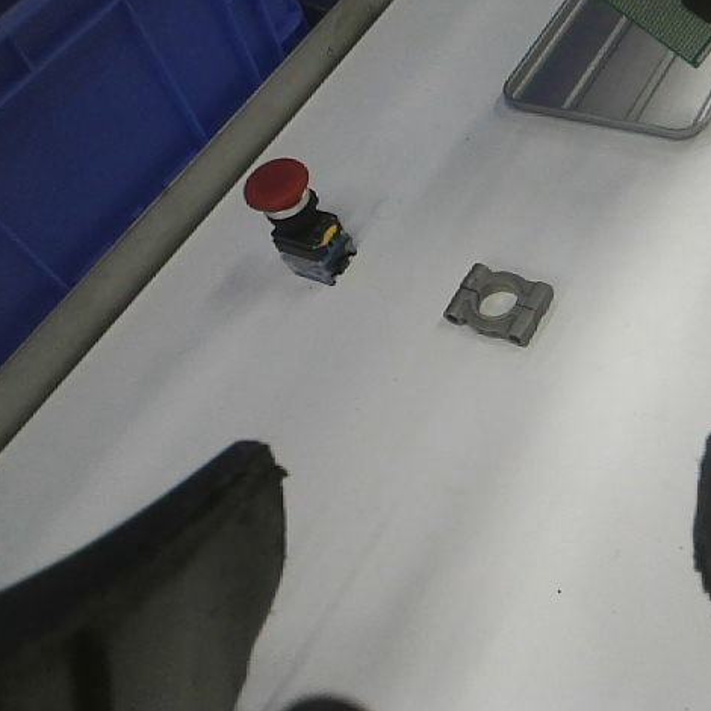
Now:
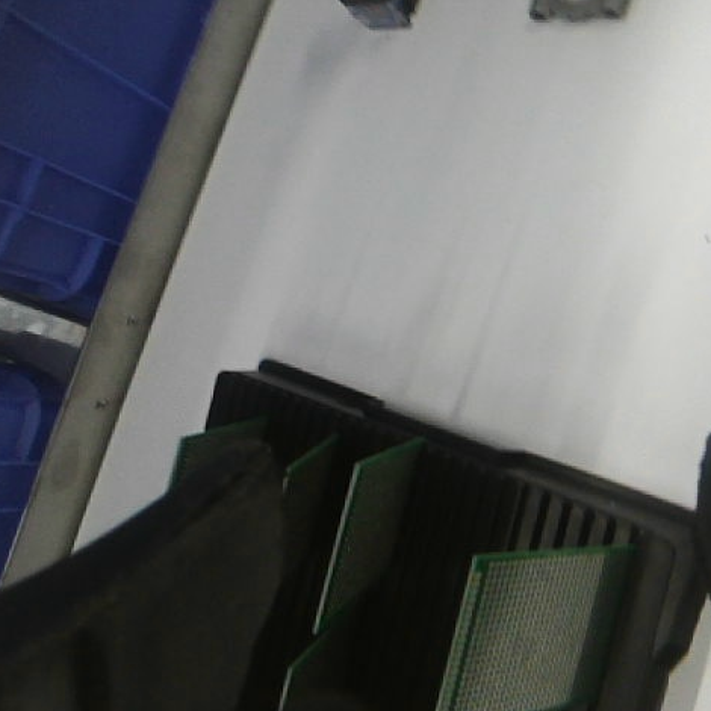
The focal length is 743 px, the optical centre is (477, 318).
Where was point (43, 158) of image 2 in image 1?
out of view
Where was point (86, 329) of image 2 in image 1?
out of view
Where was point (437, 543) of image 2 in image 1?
out of view
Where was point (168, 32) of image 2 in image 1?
[95, 219]
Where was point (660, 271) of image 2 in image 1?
[507, 604]
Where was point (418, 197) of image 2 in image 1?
[291, 451]
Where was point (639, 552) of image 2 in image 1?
out of view
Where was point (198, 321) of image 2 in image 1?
[5, 515]
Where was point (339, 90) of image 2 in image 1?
[247, 320]
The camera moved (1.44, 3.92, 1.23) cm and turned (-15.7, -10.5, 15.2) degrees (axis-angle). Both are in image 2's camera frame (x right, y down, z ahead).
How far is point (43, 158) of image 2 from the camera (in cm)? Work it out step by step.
Match in image 1: out of view, so can't triangulate
Depth ≈ 40.8 cm
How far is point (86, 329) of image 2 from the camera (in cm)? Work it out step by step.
Match in image 1: out of view, so can't triangulate
Depth ≈ 45.7 cm
